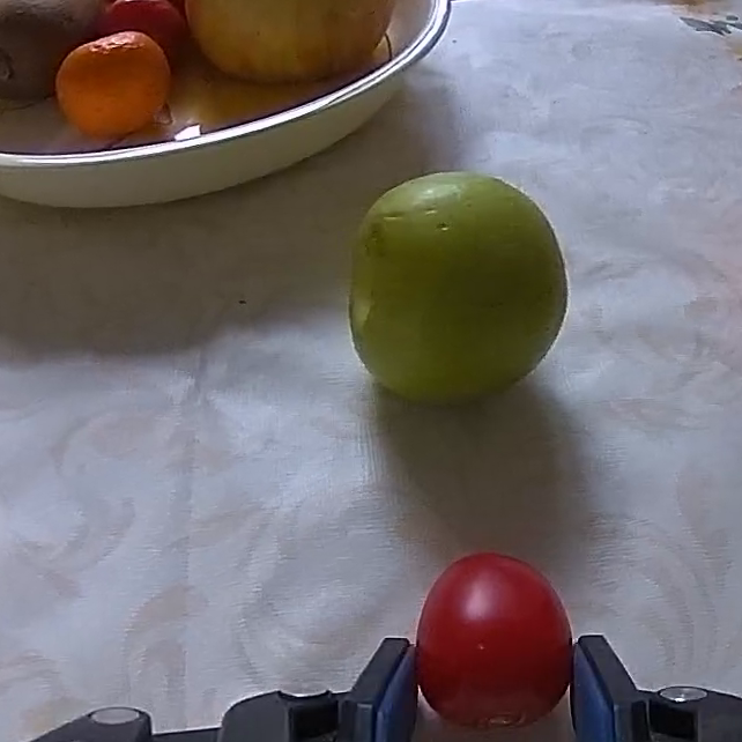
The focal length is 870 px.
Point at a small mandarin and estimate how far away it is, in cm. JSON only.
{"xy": [114, 83], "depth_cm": 22.6}
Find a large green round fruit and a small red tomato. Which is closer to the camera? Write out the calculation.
Large green round fruit: at (455, 284), depth ≈ 17.6 cm
Small red tomato: at (495, 654), depth ≈ 13.8 cm
Comparison: 13.8 < 17.6
Closer: small red tomato
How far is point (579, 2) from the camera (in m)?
0.36
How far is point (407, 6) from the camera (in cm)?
27.4
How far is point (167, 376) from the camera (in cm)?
20.2
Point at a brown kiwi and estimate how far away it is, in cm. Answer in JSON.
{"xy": [24, 28], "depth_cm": 22.9}
